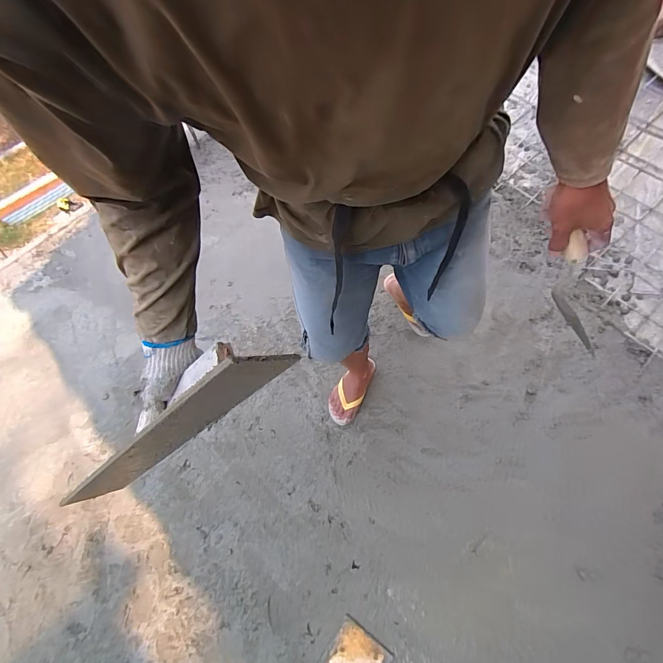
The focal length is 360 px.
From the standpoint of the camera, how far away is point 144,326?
1.545 feet

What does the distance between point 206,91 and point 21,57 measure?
0.09m

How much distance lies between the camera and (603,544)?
102.6cm

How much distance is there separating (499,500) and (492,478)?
0.07 meters

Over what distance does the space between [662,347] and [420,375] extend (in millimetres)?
998

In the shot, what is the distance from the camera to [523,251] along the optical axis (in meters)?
1.59

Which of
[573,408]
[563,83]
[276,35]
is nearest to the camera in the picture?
[276,35]

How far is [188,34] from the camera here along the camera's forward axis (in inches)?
7.04

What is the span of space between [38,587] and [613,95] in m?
1.74

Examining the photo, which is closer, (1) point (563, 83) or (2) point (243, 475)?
(1) point (563, 83)

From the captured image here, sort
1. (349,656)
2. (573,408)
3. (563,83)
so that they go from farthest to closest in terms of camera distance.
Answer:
(573,408), (349,656), (563,83)

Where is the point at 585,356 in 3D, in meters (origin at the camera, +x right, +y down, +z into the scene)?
(0.908, 0.093, 1.282)

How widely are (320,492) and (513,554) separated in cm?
59.8

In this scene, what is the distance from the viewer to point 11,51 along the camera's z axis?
18.2 cm

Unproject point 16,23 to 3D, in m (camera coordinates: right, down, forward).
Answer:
(-0.148, -0.145, 0.173)

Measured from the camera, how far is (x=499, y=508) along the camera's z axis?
109.1 centimetres

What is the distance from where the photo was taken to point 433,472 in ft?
3.77

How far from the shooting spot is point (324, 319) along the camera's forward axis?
69.1 centimetres

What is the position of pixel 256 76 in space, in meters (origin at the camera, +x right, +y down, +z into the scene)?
(-0.042, -0.141, 0.205)

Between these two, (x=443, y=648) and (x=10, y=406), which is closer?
(x=443, y=648)

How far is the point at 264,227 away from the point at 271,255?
0.480ft

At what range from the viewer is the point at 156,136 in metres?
0.32

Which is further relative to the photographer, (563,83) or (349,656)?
(349,656)
